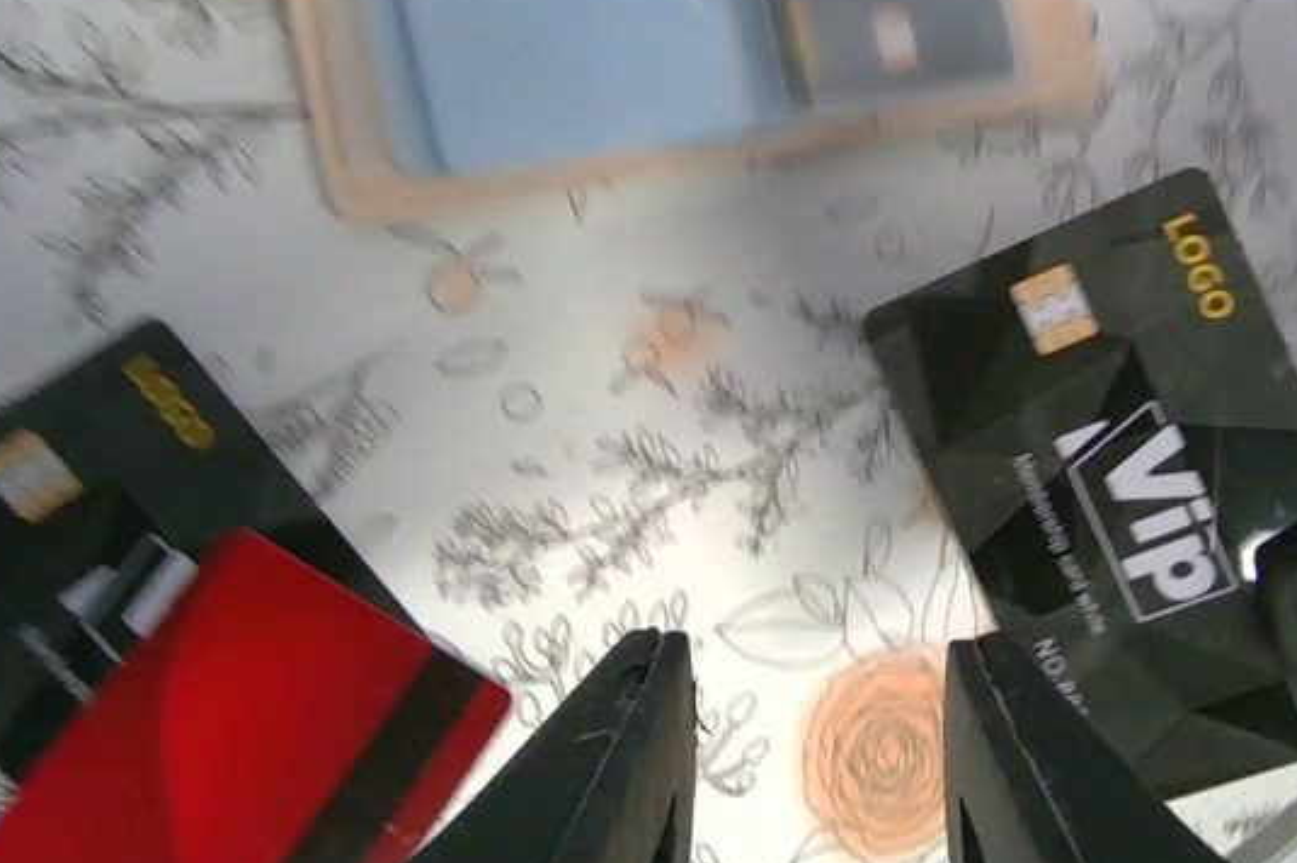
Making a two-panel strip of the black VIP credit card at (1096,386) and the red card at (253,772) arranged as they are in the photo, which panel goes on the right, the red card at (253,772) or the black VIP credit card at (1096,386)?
the black VIP credit card

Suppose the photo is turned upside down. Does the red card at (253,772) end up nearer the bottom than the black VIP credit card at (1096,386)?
no

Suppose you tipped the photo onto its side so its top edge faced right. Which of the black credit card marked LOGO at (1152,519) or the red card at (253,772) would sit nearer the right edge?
the black credit card marked LOGO

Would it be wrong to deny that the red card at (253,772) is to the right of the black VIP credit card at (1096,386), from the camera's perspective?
no

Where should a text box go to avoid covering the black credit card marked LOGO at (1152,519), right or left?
left

